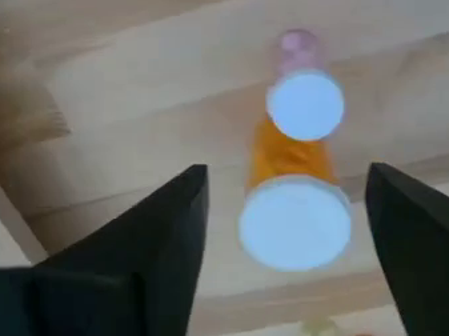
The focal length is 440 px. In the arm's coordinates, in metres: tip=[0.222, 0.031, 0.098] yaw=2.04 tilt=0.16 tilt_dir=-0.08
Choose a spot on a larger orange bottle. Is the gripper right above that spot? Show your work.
Larger orange bottle: pixel (296, 216)
Spot straight below the gripper: (288, 92)
Offset right in the picture ≈ 0.006 m
Offset up in the picture ≈ -0.049 m
Picture right, in the arm's axes = (cos(yaw), sin(yaw)) = (cos(2.04), sin(2.04)) = (-0.452, 0.892)
Picture up, in the arm's axes = (-sin(yaw), cos(yaw)) = (-0.892, -0.452)
Move = offset right × picture right + offset up × picture up = 0.006 × (-0.452, 0.892) + (-0.049) × (-0.892, -0.452) = (0.041, 0.028) m
Target = tip + move = (0.222, 0.031) + (0.041, 0.028) = (0.263, 0.059) m
Length of the move = √(0.041² + 0.028²) = 0.050 m
Lined up (within 0.02 m)? 0.050 ≥ 0.02, so no
